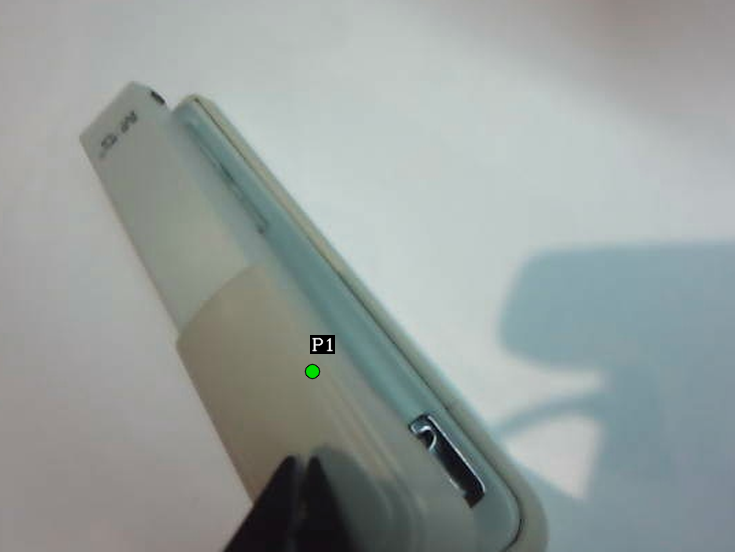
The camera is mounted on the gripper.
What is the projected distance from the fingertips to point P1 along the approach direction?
roughly 19 millimeters

